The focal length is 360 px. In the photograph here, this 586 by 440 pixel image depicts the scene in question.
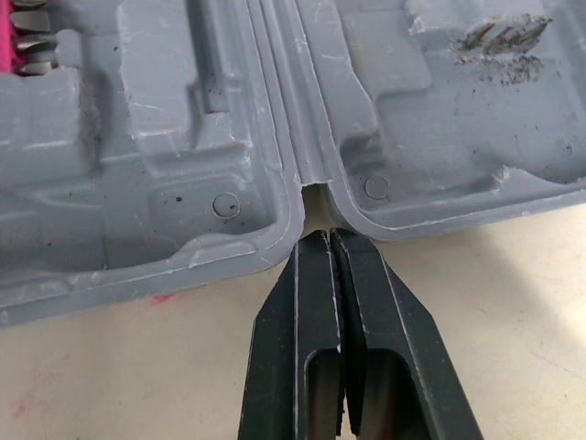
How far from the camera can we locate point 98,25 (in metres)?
0.114

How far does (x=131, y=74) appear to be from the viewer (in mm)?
101

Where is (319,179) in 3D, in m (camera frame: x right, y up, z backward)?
(0.007, 0.011, -0.094)

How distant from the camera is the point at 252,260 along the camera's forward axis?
0.084m

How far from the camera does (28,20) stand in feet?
0.342

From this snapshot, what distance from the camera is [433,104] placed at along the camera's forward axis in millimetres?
126

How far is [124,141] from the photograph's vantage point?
0.349ft

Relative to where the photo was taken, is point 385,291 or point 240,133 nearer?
point 385,291

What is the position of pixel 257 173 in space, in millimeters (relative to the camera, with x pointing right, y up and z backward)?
(-10, 13, -102)

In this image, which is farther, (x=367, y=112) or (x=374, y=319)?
(x=367, y=112)

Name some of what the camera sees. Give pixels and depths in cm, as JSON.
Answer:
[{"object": "table", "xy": [513, 302], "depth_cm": 11.5}]

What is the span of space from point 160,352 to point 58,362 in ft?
0.088

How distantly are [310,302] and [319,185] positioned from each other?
0.153 ft

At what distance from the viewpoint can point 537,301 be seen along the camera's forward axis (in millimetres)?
116

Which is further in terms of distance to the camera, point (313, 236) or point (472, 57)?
point (472, 57)

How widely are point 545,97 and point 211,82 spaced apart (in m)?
0.125

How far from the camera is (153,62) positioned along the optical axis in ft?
0.336

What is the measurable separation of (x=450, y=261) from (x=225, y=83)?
0.293ft
